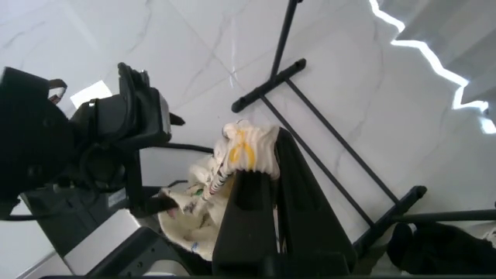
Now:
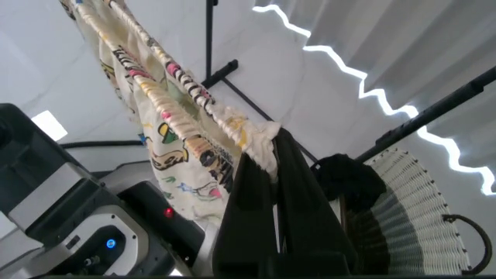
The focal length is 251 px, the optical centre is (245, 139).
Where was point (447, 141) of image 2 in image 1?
out of view
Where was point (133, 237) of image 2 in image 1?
out of view
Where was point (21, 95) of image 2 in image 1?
[80, 84]
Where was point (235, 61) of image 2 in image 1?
[303, 60]
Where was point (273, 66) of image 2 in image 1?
[347, 68]
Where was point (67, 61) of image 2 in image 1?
[125, 49]
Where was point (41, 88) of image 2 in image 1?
[99, 77]
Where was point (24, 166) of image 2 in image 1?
[80, 202]
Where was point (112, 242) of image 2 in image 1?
out of view
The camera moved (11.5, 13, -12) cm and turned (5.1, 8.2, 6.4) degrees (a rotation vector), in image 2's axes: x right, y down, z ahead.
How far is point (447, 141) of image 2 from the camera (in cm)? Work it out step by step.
Same point in image 1: out of view, so can't triangulate
Estimated depth ≈ 127.5 cm
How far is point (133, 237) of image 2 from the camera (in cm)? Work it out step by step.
Same point in image 1: out of view, so can't triangulate
Estimated depth ≈ 49.7 cm
